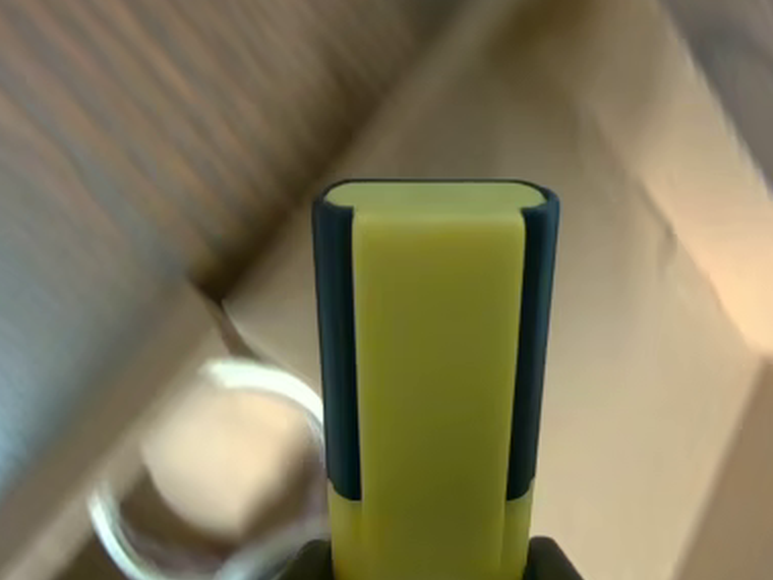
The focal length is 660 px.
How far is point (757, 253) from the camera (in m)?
0.367
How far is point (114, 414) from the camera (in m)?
0.243
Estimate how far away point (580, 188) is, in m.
0.308
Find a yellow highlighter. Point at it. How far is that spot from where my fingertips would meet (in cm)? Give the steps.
Where the fingertips would meet: pixel (415, 575), depth ≈ 9.5 cm
Yellow highlighter: pixel (432, 249), depth ≈ 6.3 cm
Forward = object depth - fingertip depth = 6.3 - 9.5 = -3.2 cm
Right of the fingertips ≈ 0.2 cm
Down from the fingertips ≈ -4.2 cm
Total distance = √(forward² + right² + down²) = √((-3.2)² + 0.2² + (-4.2)²) = 5.3 cm
